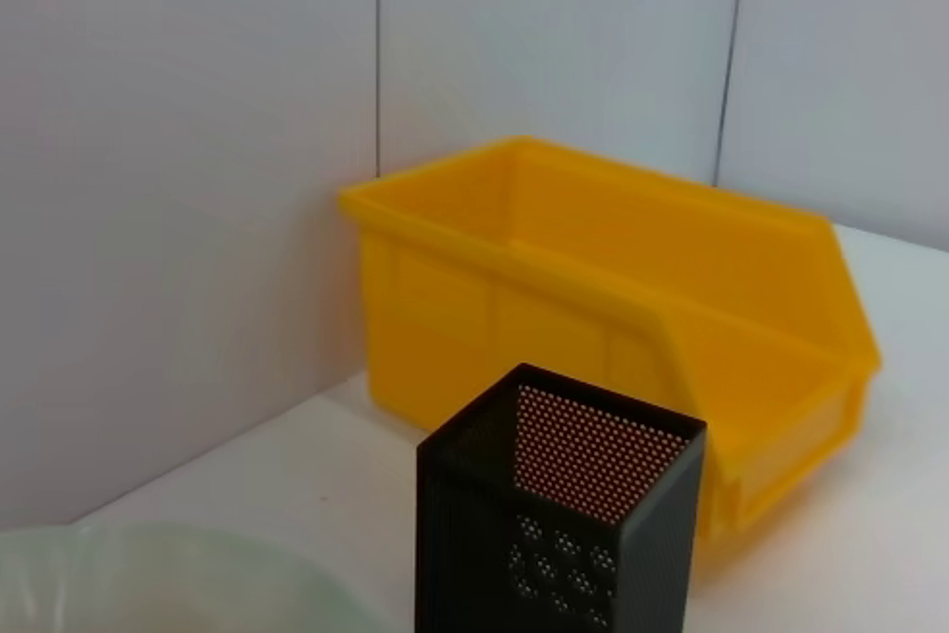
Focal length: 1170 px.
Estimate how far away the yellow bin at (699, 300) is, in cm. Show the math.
Real size ≈ 23.6 cm
Opposite edges: (363, 272), (860, 406)
Size in the image = √((860 - 363)² + (406 - 272)²) = 515 px
Depth = focal length · real size / size in the image = 1170 · 23.6 / 515 = 53.6 cm
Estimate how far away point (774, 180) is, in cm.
89.7
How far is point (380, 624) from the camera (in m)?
0.375
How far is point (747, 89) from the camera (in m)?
0.891
